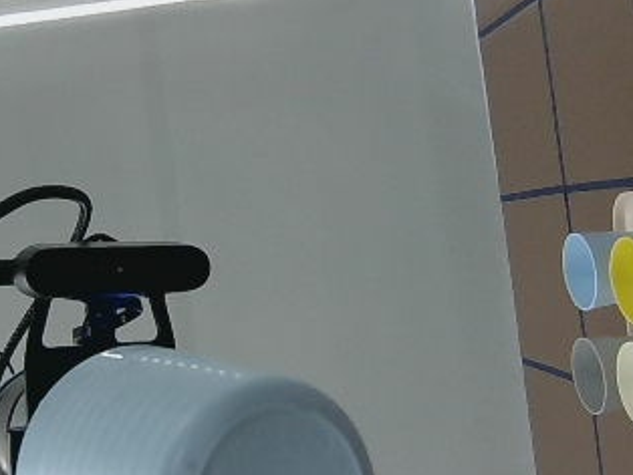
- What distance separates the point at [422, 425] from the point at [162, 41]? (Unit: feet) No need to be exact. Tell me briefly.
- Approximately 4 feet.
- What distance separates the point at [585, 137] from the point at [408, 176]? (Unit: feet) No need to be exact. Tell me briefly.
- Approximately 5 feet.
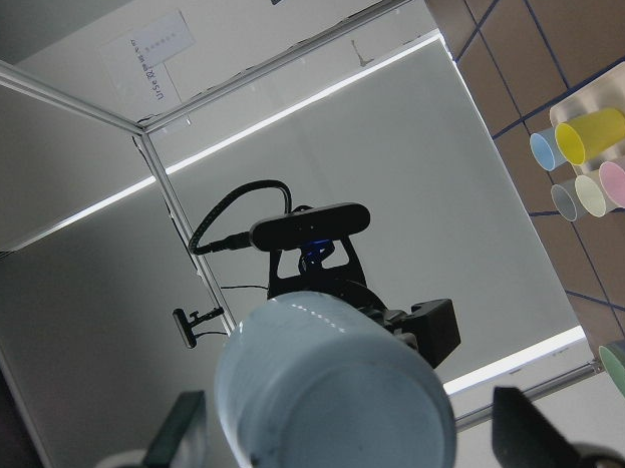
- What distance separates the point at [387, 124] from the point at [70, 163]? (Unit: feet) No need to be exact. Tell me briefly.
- Approximately 6 feet.
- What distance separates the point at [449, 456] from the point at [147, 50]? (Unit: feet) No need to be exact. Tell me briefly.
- Approximately 10 feet.
